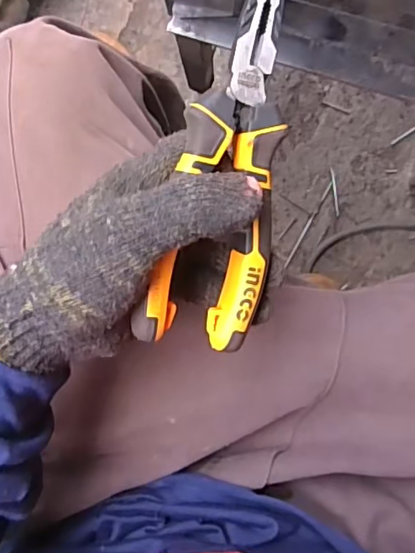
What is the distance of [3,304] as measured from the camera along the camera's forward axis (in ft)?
0.761

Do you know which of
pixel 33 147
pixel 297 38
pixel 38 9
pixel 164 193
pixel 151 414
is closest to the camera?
pixel 164 193

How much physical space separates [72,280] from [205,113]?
9.6 cm

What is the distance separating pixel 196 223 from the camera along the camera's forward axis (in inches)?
8.66

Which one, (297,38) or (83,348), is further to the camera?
(297,38)

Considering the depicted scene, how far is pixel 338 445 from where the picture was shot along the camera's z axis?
41.0cm

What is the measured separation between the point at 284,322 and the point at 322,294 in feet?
0.116

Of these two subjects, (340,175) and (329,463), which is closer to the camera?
(329,463)

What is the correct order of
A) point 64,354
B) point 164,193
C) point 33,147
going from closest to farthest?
1. point 164,193
2. point 64,354
3. point 33,147

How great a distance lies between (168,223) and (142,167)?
0.046 meters

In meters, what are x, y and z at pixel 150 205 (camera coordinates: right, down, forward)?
(-0.024, -0.030, 0.216)

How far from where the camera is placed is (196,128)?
0.779 ft

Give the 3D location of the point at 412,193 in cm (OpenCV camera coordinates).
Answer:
(29.4, -12.6, 80.3)

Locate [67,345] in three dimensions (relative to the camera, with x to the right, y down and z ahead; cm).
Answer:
(-6.8, 3.2, 24.8)

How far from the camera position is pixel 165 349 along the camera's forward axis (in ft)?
1.167

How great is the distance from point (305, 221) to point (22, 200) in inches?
21.95

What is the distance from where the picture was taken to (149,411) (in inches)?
14.14

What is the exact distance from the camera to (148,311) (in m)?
0.247

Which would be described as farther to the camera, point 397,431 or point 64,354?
point 397,431

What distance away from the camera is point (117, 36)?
2.546 feet

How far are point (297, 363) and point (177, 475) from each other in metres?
0.113

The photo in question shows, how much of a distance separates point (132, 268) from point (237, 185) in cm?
5.9

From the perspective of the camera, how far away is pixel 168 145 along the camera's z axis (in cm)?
25.3
